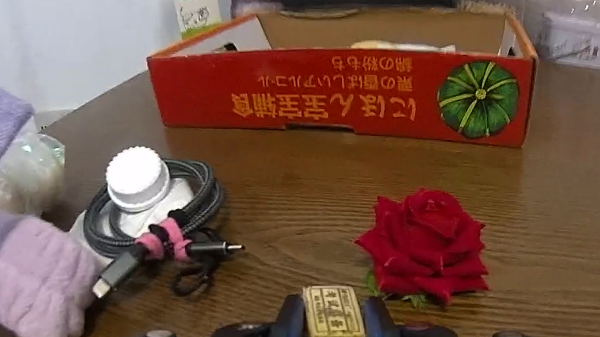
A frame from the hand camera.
Q1. Pushing the white jar in a straight line until it touches the small yellow block located at (334, 321): which way does the white jar travel in the camera's view, left or right?
A1. right

Q2. With a barrier placed midway between the white jar and the red rose located at (425, 240), which side of it in the image, left or right, would the arm reach to grab the white jar?
A2. left

Q3. If the right half of the photo were blacked out, could you still see the red rose located at (425, 240)?
A3. no

